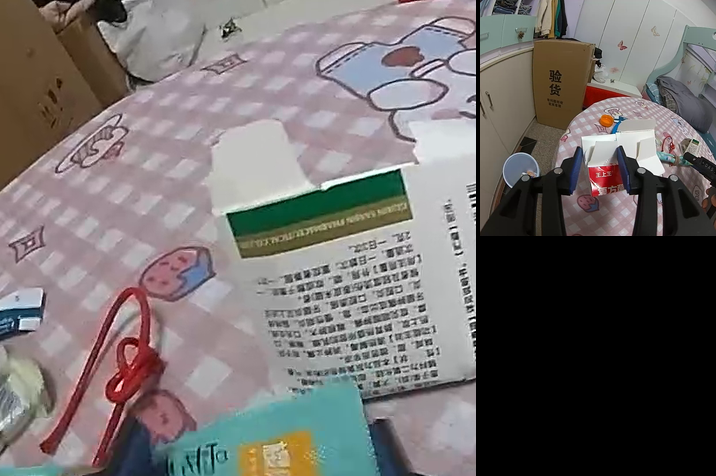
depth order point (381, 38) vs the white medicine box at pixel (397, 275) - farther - point (381, 38)
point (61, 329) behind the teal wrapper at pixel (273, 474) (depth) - 97 mm
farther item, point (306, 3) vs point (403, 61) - point (306, 3)
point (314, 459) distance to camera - 108 mm
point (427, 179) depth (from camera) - 115 mm
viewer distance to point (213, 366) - 162 mm
